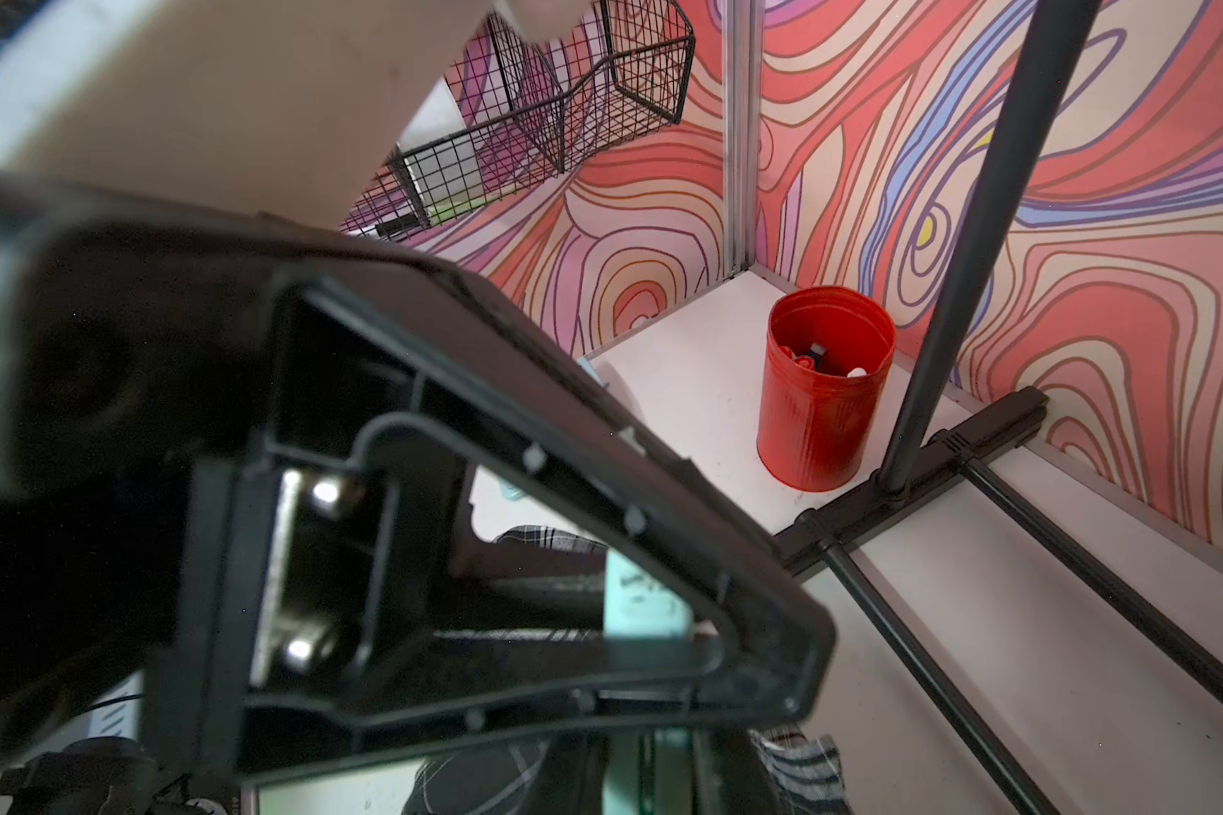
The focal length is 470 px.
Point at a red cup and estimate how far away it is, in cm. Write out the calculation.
Position in the image: (816, 416)
Edge pixels: (763, 383), (879, 394)
Span in the image = √((879 − 763)² + (394 − 383)²) = 117 px
Actual span ≈ 9.5 cm
Depth = focal length × actual span / span in the image = 470 × 9.5 / 117 = 38.2 cm
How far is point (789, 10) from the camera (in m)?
0.53
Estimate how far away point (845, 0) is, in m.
0.48
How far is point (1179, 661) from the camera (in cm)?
33.0
